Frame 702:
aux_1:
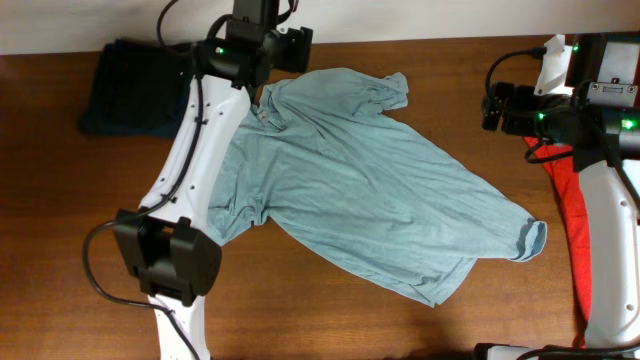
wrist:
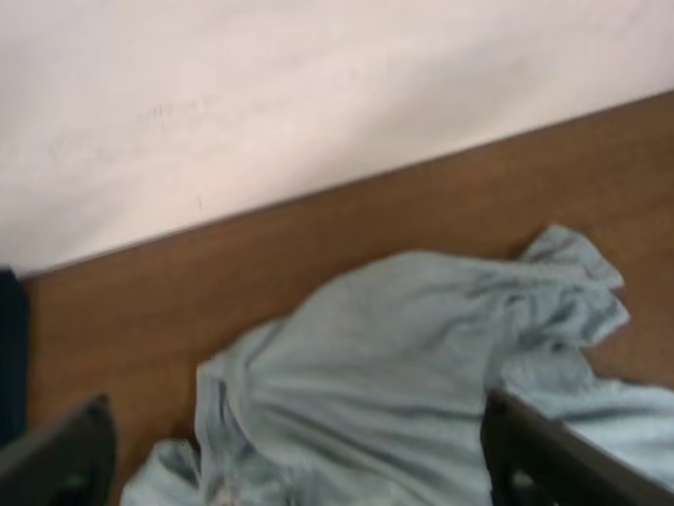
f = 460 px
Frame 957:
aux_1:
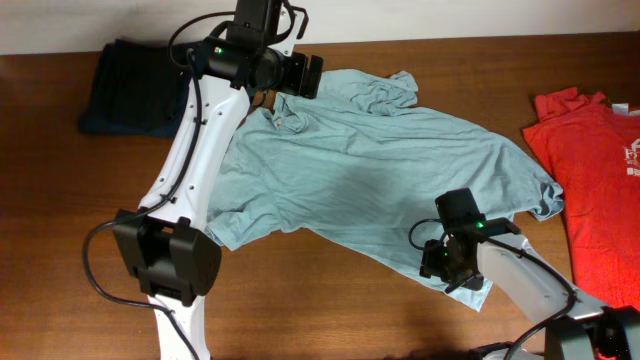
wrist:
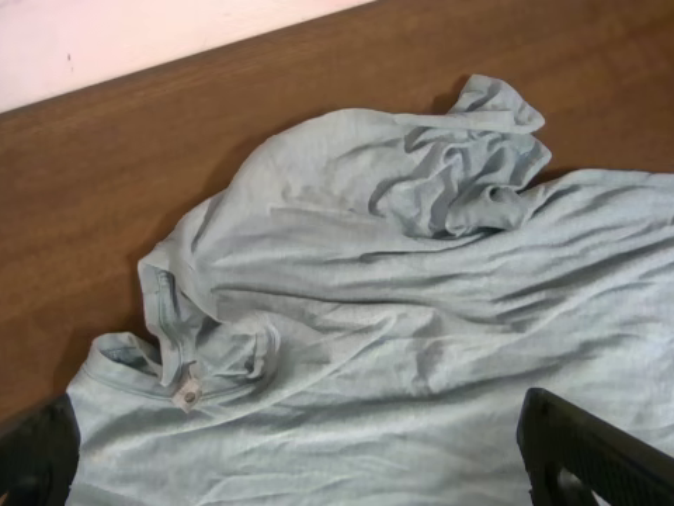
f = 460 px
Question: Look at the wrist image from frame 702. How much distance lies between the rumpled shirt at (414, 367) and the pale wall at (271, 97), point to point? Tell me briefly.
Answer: distance from the rumpled shirt at (414, 367) to the pale wall at (271, 97) is roughly 22.8 cm

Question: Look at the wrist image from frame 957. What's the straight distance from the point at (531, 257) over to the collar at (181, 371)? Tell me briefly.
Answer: A string stretched from the point at (531, 257) to the collar at (181, 371) would measure 27.2 cm.

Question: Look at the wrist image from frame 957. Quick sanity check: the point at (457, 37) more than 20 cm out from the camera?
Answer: Yes.

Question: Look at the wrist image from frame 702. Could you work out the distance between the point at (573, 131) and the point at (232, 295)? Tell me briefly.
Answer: The estimated distance from the point at (232, 295) to the point at (573, 131) is 36.8 cm.

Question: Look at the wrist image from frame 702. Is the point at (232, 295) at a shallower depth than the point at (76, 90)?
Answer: No.

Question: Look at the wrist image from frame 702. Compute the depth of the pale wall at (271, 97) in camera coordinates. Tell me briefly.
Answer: The estimated depth of the pale wall at (271, 97) from the camera is 31.3 cm.

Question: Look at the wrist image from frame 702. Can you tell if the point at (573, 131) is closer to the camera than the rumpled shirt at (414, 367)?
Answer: No.

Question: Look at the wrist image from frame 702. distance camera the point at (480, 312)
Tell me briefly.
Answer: Seen from the camera, the point at (480, 312) lies at a depth of 38.0 cm.

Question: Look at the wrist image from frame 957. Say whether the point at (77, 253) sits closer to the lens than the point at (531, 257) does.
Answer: Yes.

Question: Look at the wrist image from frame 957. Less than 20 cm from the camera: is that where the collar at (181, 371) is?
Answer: No.

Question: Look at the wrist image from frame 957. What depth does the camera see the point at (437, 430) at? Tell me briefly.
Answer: The depth of the point at (437, 430) is 32.5 cm.

